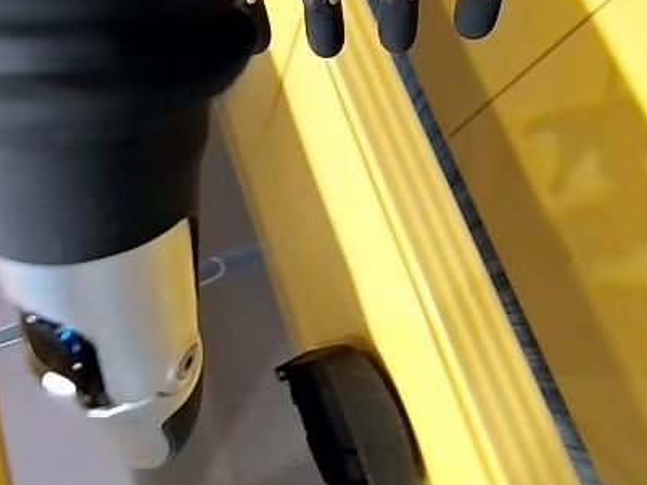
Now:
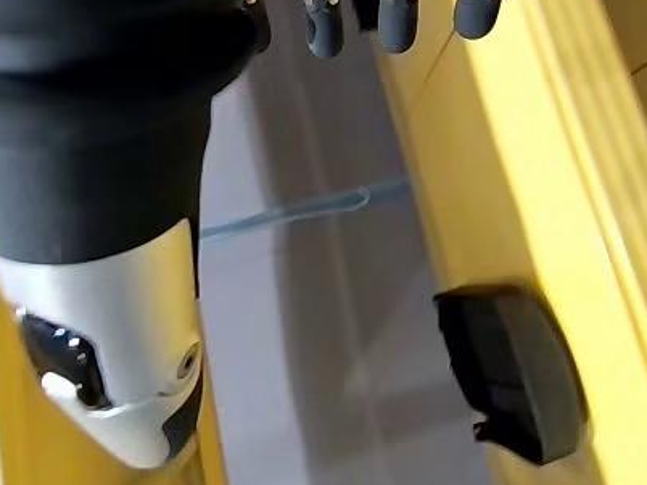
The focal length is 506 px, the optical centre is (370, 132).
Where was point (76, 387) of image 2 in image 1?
on the gripper
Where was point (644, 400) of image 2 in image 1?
[464, 447]
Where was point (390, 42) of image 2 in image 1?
on the gripper
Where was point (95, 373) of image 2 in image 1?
on the gripper
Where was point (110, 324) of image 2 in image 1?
on the gripper
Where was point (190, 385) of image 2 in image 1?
on the gripper
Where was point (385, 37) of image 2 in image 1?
on the gripper
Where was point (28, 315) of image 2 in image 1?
on the gripper
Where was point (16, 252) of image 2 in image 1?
on the gripper
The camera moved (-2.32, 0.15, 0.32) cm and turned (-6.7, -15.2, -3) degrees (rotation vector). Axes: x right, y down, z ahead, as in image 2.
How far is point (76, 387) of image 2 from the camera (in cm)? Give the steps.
Same point in image 1: it moves with the camera, so can't triangulate
Depth by eye: about 7.2 cm
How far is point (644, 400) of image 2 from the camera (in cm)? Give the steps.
Same point in image 1: (464, 447)
Lens distortion: small
Without the rotation = (464, 447) rotated by (6.7, 15.2, 3) degrees = (586, 400)
Shift in x = 586 - 644 = -58 px
Pixels from centre = 586 - 370 = 216 px
Depth = (focal length * move right - pixels from centre * move ahead) / shift = (506 * (-2.32) - 216 * 0.32) / (-58) = (-1173.92 - 69.12) / (-58) = -1243.04 / (-58) = 21.4 cm
